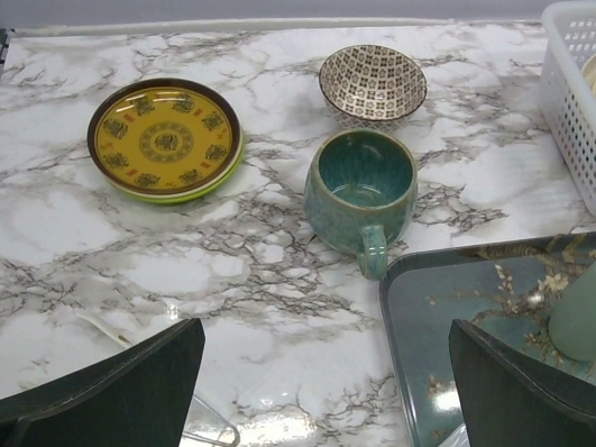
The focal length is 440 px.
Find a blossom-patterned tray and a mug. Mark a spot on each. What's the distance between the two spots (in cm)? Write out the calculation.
Blossom-patterned tray: at (504, 286), depth ≈ 43.3 cm
Mug: at (359, 193), depth ≈ 46.1 cm
Offset in the image plane ≈ 17.2 cm
Depth offset = 46.1 - 43.3 = 2.8 cm
Straight-line distance = √(offset in the image plane² + depth offset²) = √(17.2² + 2.8²) = 17.4 cm
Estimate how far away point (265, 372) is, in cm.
38.3
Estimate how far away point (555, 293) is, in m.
0.433
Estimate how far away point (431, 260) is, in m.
0.433
